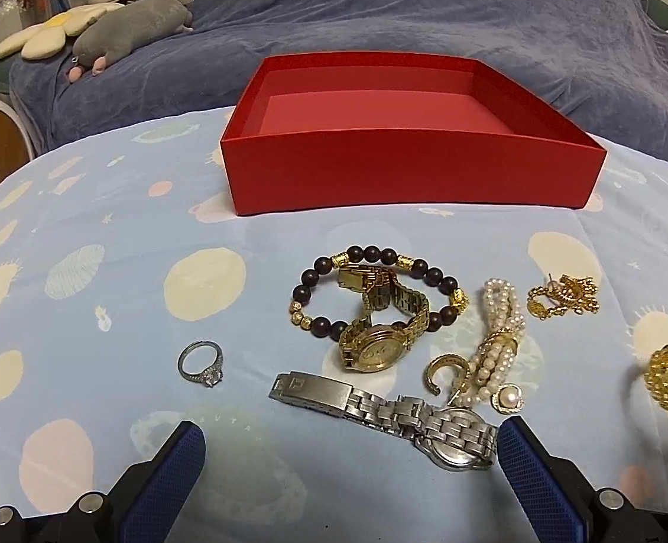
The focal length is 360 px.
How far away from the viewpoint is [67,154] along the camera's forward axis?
0.349 meters

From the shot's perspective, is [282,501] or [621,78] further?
[621,78]

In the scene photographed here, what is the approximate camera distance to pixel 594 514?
0.169 feet

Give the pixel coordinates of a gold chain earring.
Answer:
(564, 296)

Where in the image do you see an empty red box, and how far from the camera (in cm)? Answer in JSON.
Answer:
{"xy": [410, 174], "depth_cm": 19.8}

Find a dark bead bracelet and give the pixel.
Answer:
[318,272]

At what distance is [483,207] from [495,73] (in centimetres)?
21.3

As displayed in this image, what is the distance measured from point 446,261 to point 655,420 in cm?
13.3

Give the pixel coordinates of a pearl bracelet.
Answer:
(499, 340)

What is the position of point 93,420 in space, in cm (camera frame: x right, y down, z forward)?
(-10.4, 5.8, 12.1)

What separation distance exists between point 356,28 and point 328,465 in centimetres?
92.2

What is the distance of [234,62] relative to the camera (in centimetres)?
72.3

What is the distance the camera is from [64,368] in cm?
14.0

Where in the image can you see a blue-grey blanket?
[410,3]

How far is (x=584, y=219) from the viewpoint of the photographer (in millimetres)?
208

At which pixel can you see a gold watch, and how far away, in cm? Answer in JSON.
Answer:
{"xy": [380, 343], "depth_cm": 12.8}

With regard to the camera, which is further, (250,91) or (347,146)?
(250,91)

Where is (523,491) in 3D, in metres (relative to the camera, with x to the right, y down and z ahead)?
(0.053, 0.060, 0.079)

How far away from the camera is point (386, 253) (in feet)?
0.548

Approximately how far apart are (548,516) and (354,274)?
4.88 inches

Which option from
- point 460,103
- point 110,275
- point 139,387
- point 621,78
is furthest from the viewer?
point 621,78

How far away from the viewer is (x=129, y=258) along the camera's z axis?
19.1 centimetres

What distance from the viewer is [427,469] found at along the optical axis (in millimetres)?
107
